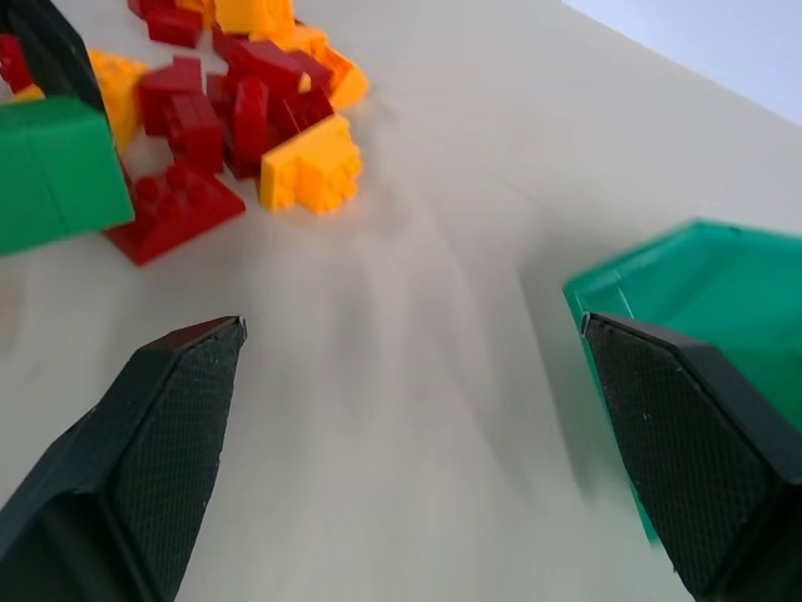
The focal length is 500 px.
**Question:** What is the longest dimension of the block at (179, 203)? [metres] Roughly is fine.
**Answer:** It measures roughly 0.06 m.

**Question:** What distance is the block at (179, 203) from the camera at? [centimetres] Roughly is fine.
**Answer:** 23 cm from the camera.

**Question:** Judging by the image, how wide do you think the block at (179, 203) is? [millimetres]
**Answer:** Maybe 34 mm.

